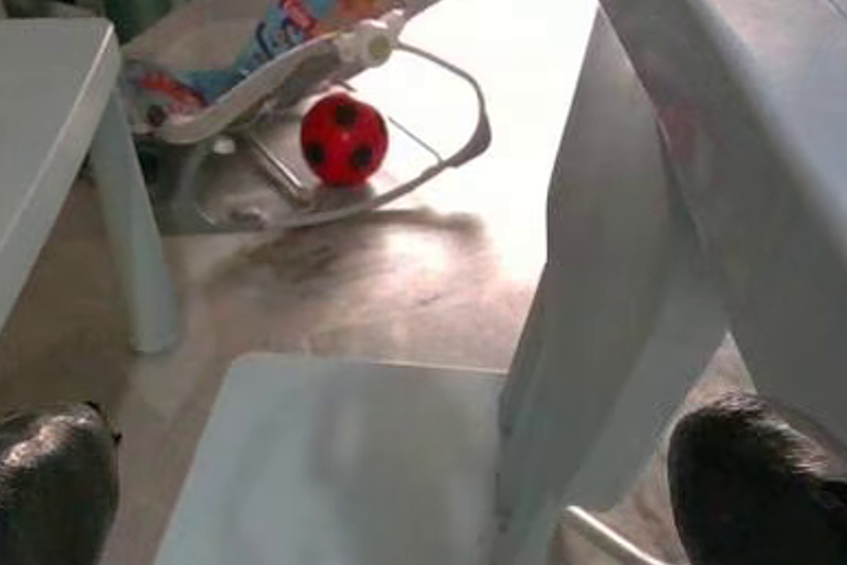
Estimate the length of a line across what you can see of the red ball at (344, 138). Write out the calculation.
Physical size ≈ 14.2 cm
Opposite edges: (344, 95), (344, 185)
Size in the image = 185 − 95 = 90 px
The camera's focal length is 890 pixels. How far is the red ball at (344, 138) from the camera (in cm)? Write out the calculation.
Distance = focal length × physical size / size in the image = 890 × 14.2 / 90 = 140.4 cm
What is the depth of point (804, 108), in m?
0.192
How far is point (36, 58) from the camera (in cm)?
92.9
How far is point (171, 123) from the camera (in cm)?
131.4
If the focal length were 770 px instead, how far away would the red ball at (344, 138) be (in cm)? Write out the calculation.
Distance = focal length × physical size / size in the image = 770 × 14.2 / 90 = 121.5 cm
